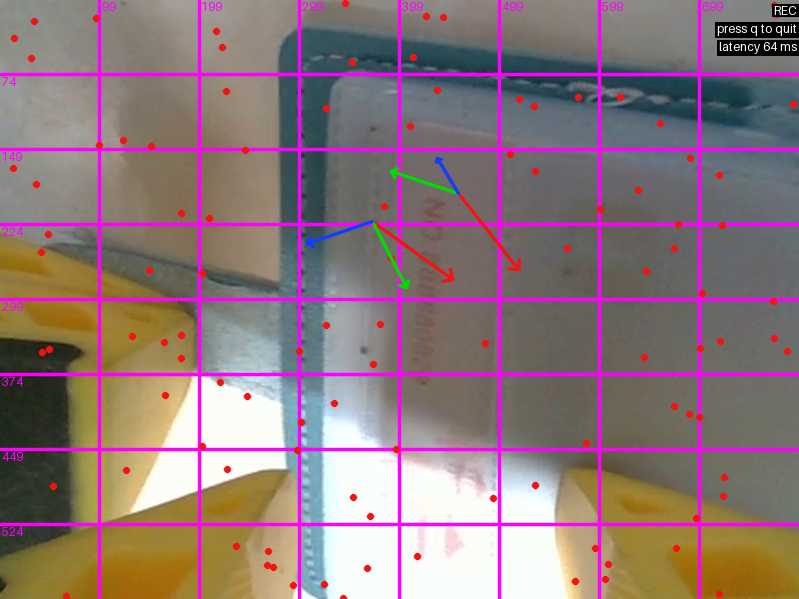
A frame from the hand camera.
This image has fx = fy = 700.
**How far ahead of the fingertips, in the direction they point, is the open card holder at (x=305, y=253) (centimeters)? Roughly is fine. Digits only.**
2

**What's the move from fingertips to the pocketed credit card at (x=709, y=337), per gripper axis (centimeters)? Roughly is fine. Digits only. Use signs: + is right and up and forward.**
[+3, +3, +0]

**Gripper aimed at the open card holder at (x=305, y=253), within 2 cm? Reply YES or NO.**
NO

